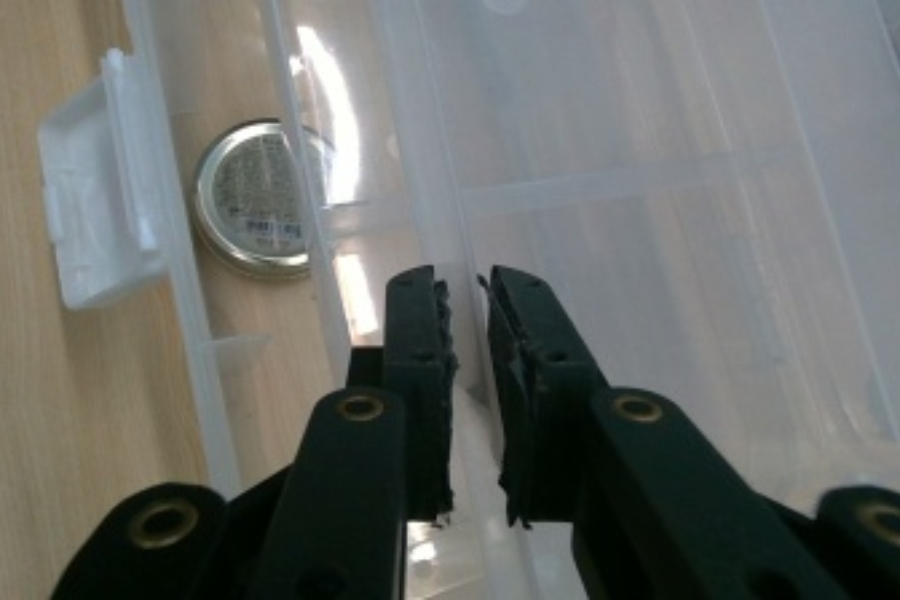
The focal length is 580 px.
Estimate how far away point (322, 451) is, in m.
0.065
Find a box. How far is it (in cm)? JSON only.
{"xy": [660, 129], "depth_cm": 20.9}
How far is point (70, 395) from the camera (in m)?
0.231
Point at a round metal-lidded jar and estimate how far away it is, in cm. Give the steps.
Position in the image: (245, 196)
Opposite edges: (233, 128), (257, 276)
Apparent size = sqrt((257 - 233)^2 + (276 - 128)^2) = 150 px
Physical size: about 6.5 cm
Depth = focal length * physical size / apparent size = 580 * 6.5 / 150 = 25.1 cm
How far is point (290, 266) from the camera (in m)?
0.243
